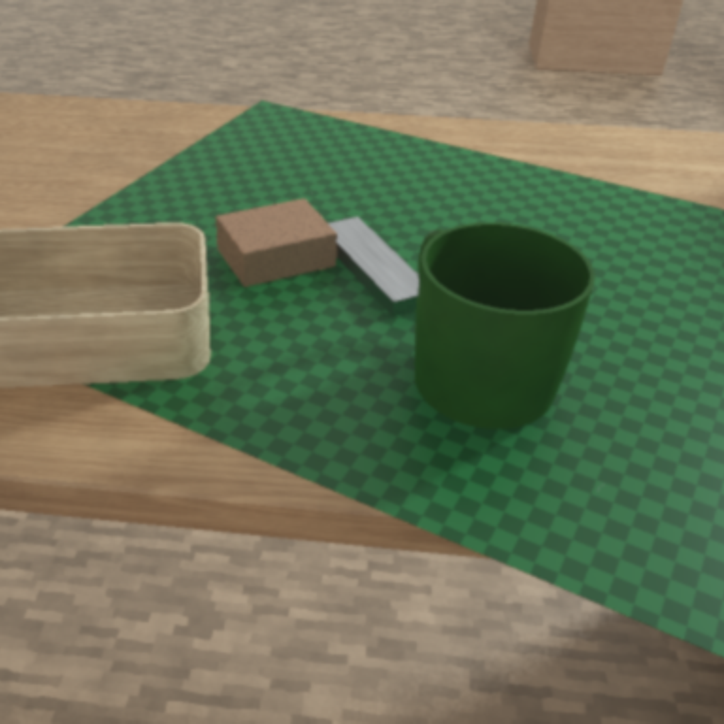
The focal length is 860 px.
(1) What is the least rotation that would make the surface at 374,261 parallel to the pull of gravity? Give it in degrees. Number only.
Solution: 89
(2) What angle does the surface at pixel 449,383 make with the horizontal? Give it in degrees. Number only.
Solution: 86
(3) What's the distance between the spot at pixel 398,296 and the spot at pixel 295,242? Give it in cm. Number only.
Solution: 8.6
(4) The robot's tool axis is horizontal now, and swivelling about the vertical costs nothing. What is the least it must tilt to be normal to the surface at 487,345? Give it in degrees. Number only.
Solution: 1
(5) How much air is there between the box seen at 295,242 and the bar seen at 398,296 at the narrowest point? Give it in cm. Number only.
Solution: 0.6
